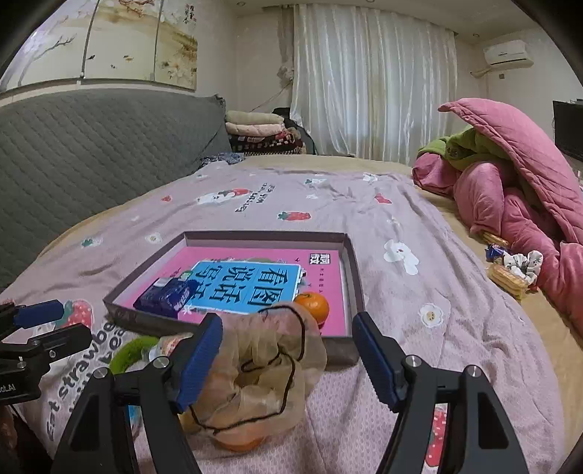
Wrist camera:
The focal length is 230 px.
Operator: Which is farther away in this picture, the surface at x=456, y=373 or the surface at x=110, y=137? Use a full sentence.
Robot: Checking the surface at x=456, y=373 against the surface at x=110, y=137, the farther from the camera turns out to be the surface at x=110, y=137.
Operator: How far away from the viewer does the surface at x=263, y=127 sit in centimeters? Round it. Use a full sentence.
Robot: The surface at x=263, y=127 lies at roughly 180 cm from the camera.
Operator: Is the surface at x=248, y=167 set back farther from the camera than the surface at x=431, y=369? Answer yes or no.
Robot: yes
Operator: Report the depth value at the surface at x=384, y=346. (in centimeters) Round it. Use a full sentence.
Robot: From the viewpoint of this photo, the surface at x=384, y=346 is 8 cm away.
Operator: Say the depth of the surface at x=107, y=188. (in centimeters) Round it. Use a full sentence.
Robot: The estimated depth of the surface at x=107, y=188 from the camera is 67 cm.
